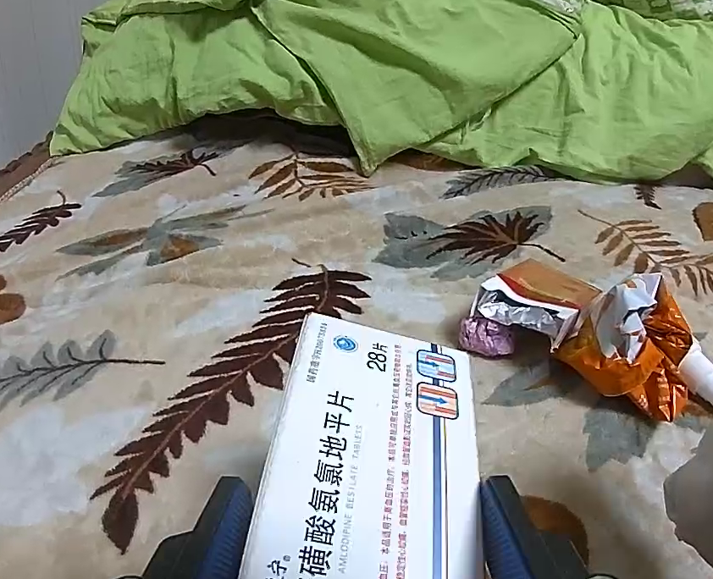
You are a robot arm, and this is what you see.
The white medicine box at (375, 509) is how far from the camera?
Answer: It's about 102 mm away.
The purple scrap at (488, 338) is how far from the camera?
Answer: It's about 283 mm away.
The bed at (46, 432) is how far from the camera?
Answer: It's about 224 mm away.
The orange wrapper at (630, 338) is how far from the camera?
Answer: It's about 229 mm away.
Pixel (594, 224) is how far from the camera?
Answer: It's about 454 mm away.
Pixel (95, 535) is how far from the camera?
Answer: It's about 176 mm away.
